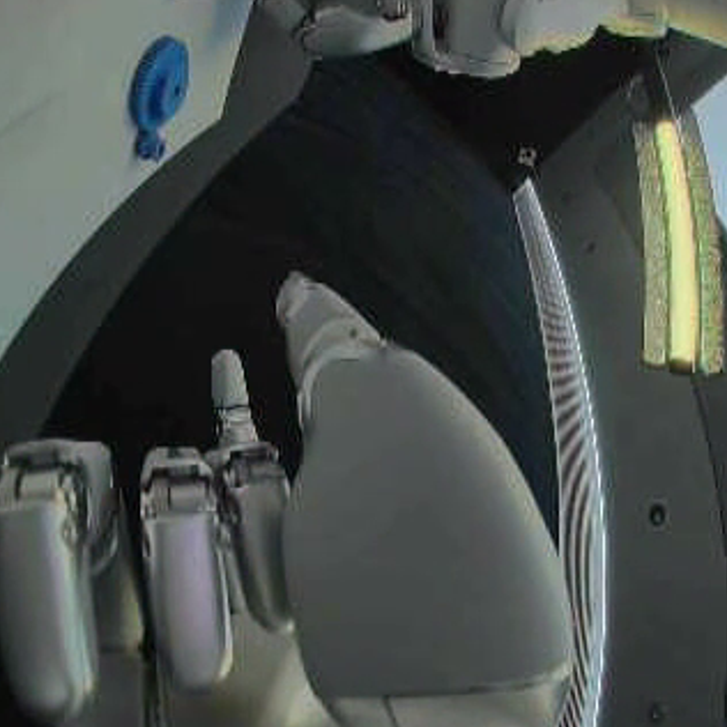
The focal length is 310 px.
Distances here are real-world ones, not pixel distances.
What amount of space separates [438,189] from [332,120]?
0.604m

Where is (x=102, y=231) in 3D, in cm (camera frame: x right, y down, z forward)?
(-22.0, -10.3, 20.2)

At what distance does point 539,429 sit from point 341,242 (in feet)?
3.465

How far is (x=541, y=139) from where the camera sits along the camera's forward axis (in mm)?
2134

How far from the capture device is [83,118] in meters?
0.118

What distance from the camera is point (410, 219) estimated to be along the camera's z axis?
1.261 metres

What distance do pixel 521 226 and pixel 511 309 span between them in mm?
1004

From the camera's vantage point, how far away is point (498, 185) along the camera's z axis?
7.518 feet

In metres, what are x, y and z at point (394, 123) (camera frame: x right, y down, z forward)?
(0.209, -1.109, 1.631)

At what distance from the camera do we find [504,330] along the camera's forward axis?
4.533ft

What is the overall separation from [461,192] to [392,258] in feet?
3.156

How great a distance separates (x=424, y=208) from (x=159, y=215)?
4.136 ft

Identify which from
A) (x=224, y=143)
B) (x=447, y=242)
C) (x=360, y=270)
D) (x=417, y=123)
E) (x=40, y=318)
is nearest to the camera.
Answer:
(x=40, y=318)

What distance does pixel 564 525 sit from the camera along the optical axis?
1.103m

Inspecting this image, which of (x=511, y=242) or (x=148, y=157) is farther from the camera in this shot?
(x=511, y=242)

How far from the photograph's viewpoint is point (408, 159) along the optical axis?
4.930 ft

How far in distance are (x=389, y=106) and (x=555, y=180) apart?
1.300 metres

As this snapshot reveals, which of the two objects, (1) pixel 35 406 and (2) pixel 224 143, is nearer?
(1) pixel 35 406

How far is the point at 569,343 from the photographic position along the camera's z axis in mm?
1456

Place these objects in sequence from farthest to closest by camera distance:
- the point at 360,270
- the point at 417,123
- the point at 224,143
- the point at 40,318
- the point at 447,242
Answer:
1. the point at 417,123
2. the point at 447,242
3. the point at 360,270
4. the point at 224,143
5. the point at 40,318

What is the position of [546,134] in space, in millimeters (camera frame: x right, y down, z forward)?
(1496, -1490, 2093)

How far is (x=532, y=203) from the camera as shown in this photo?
2.152 m

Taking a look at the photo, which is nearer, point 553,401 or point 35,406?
point 35,406
